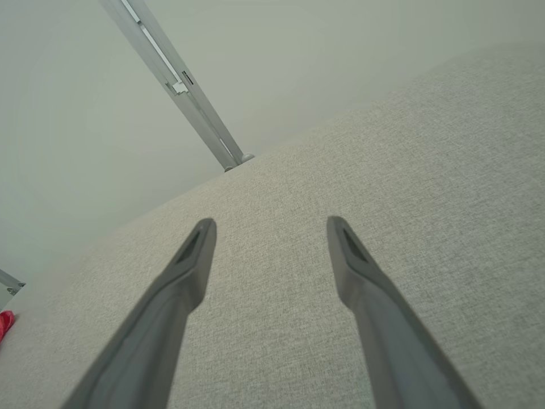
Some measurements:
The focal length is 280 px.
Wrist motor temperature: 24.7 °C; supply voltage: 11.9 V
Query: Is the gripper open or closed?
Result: It is open.
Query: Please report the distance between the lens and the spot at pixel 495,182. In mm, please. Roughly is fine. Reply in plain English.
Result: It's roughly 207 millimeters from the lens.
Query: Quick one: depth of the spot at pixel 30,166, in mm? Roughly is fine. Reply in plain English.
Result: I'd estimate 761 millimeters.
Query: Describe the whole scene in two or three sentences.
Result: Two grey gripper fingers reach in from the bottom of the view over a light grey-beige, fabric-textured surface. Behind it is a plain pale wall with a slotted metal upright that appears tilted. A bit of something red shows at the left edge.
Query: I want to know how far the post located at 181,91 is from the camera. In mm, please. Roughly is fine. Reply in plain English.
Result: About 680 millimeters from the camera.
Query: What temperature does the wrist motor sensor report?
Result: The wrist motor temperature is 24.7 °C.
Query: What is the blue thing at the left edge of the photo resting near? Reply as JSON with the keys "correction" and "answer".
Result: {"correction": "The thing at the left edge is red, not blue.", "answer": "It is near the edge of the light grey-beige fabric surface."}
